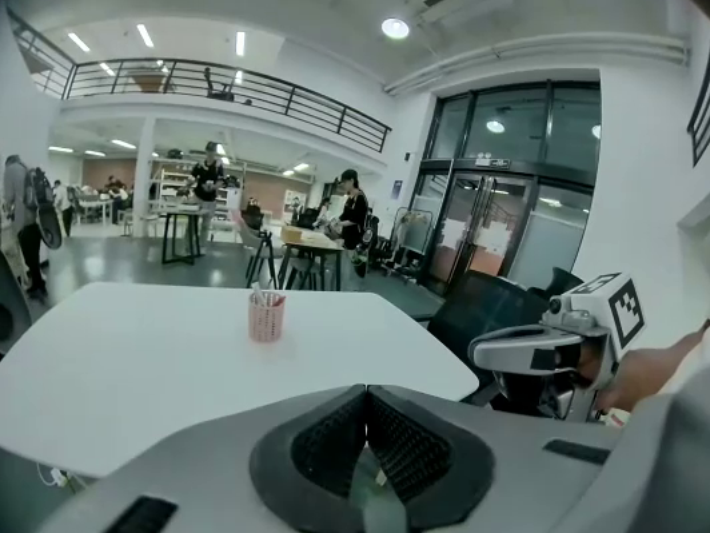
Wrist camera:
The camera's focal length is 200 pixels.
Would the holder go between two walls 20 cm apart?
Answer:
yes
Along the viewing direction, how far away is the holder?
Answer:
42.6 cm
